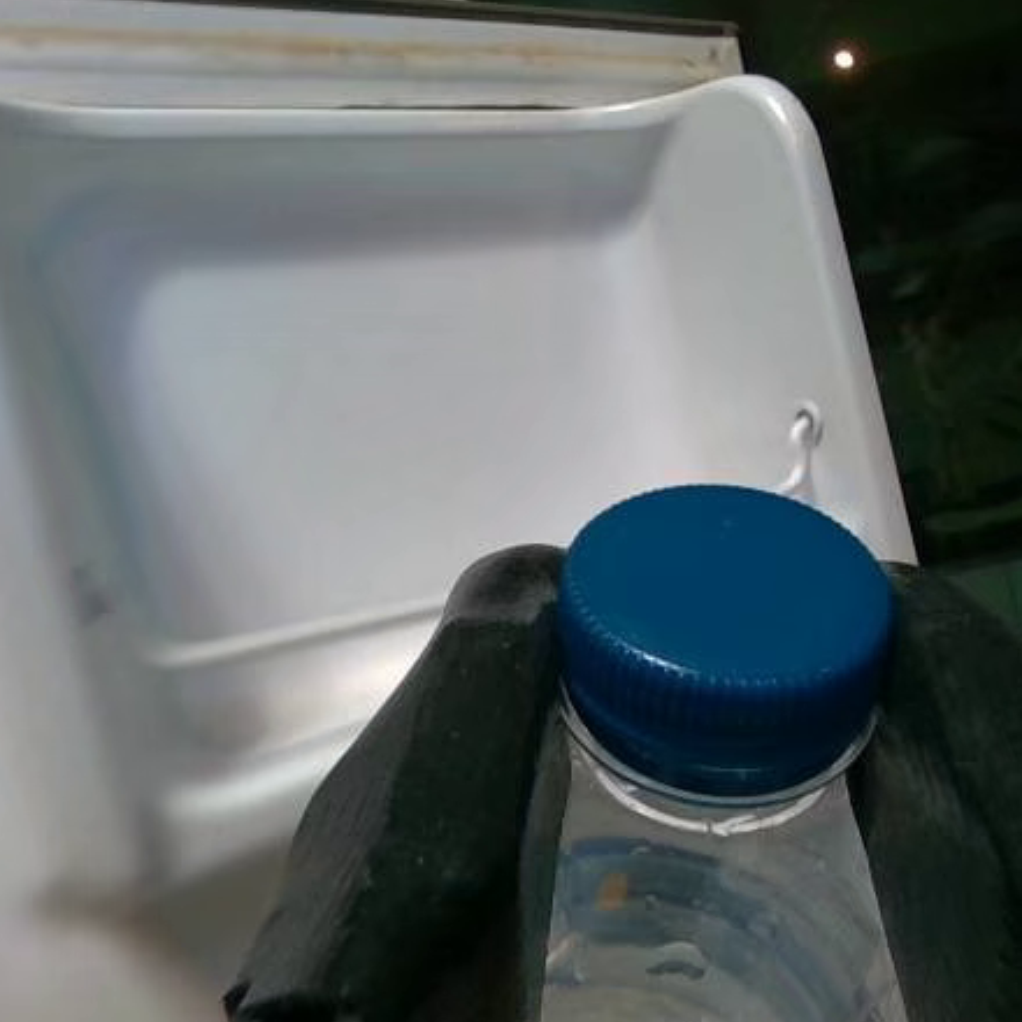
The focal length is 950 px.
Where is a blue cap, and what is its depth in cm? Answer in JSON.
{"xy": [728, 612], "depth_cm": 7.5}
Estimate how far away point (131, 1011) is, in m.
0.212
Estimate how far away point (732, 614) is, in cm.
7.5
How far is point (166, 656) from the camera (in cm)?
21.3
